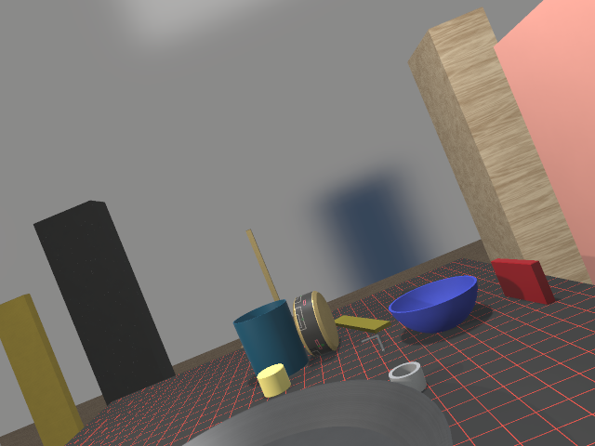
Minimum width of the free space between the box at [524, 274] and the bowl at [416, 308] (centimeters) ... 3.0
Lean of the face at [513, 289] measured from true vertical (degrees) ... 0
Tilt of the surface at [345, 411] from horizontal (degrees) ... 40
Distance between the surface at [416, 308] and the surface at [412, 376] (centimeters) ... 19.3
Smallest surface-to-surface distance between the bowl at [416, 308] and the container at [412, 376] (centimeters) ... 8.4
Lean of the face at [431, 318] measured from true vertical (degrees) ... 25
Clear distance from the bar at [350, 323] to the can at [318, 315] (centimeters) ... 3.5
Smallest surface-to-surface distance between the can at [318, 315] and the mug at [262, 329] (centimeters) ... 0.8
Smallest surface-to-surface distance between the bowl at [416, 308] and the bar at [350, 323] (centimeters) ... 5.0
